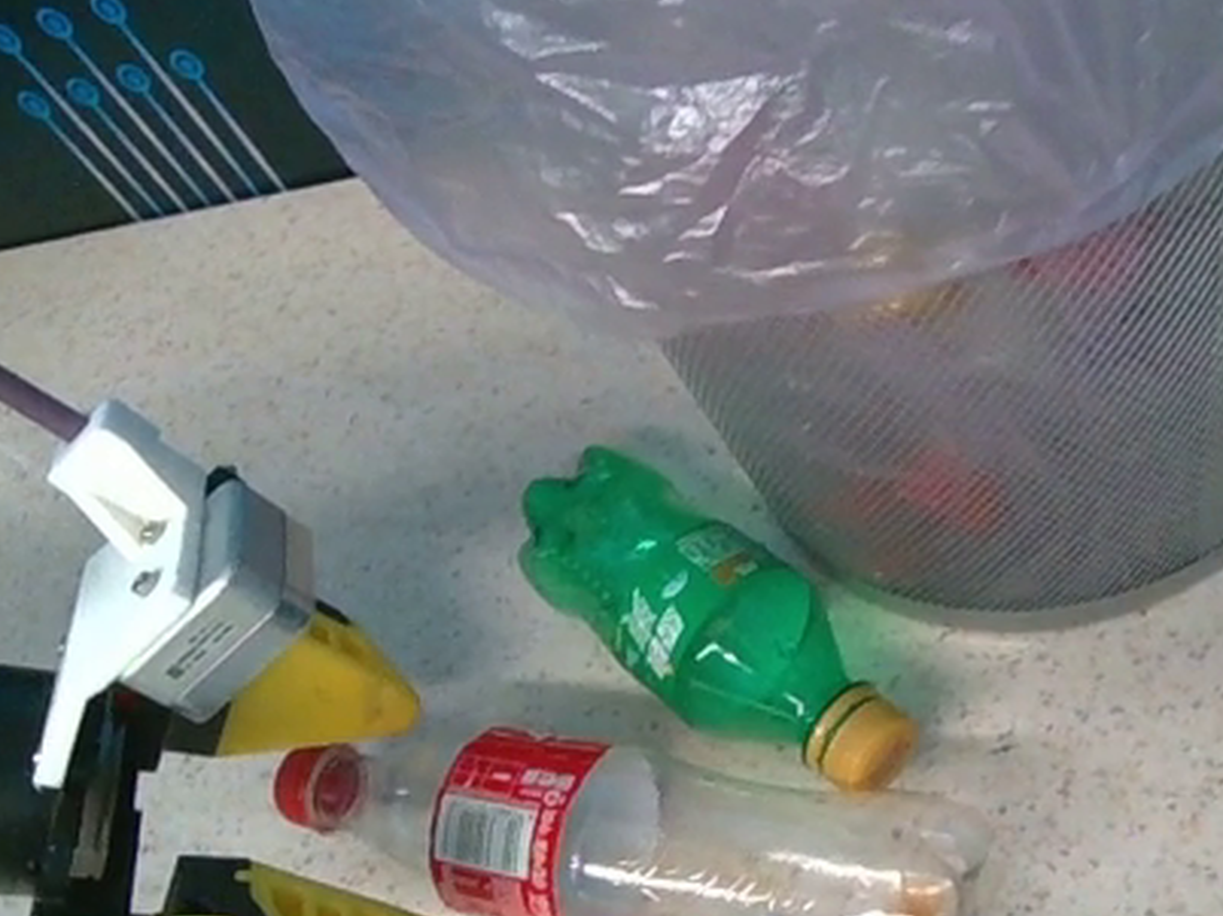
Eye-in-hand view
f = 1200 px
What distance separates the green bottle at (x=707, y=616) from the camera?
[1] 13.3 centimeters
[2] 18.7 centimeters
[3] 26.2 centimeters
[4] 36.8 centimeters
4
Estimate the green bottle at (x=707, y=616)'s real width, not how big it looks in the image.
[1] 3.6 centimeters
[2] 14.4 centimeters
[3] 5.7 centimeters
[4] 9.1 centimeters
3
